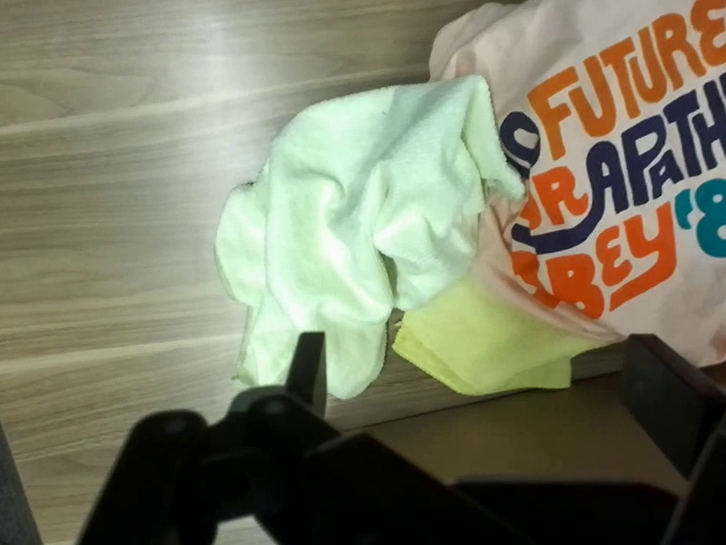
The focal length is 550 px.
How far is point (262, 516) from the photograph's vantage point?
4.51 inches

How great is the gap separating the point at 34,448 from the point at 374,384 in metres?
0.282

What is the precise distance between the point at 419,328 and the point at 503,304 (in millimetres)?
64

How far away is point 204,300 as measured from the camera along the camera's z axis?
0.424 metres

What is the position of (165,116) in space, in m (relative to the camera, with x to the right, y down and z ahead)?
(-0.138, -0.109, 0.392)

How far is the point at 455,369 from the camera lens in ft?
1.386

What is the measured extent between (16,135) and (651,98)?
41.8 centimetres

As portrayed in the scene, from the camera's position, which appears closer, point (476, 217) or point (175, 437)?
point (175, 437)

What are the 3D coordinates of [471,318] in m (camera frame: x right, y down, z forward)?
(0.081, 0.034, 0.412)

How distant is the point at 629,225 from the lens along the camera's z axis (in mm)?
341

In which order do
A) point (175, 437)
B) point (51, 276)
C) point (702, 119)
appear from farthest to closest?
point (51, 276), point (702, 119), point (175, 437)

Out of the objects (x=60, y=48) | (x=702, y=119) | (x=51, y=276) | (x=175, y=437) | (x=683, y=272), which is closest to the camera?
(x=175, y=437)

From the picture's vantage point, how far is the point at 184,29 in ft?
1.242

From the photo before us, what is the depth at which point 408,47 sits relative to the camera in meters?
0.379

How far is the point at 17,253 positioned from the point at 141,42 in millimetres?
181

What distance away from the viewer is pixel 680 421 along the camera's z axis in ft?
0.427

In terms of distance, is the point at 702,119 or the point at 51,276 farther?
the point at 51,276

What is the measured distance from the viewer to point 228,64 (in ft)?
1.259

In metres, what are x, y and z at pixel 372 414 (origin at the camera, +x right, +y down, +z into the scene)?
(0.008, 0.114, 0.445)

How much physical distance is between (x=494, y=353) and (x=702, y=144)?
19.3 cm

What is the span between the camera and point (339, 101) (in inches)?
14.35

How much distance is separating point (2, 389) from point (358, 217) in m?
0.333

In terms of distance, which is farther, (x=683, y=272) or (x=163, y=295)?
(x=163, y=295)
